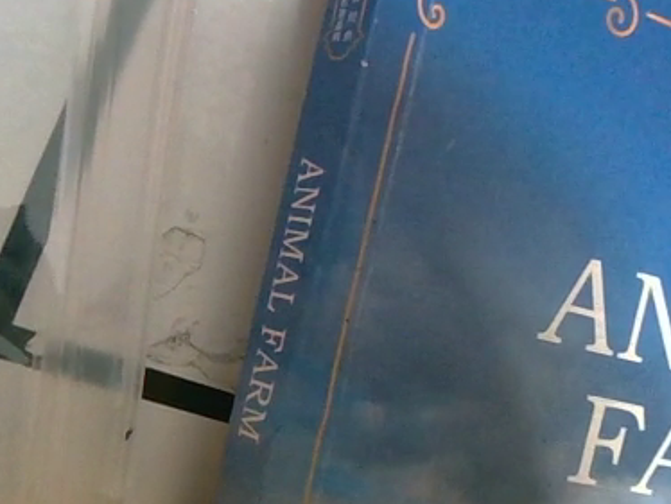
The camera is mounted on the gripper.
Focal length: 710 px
Question: For this image, determine the depth of the Animal Farm book @ x=578, y=411. [m]
Answer: 0.093 meters

Question: Point x=521, y=33 and the Animal Farm book @ x=578, y=411: distance, in m?
Answer: 0.050 meters

Question: What distance is there between point x=104, y=60 and point x=444, y=217, in m?
Answer: 0.042 meters

Question: What depth does the camera see point x=104, y=60 at, in m?
Answer: 0.083 meters

Question: What is the distance between the camera and point x=268, y=406, in m?
Answer: 0.081 meters

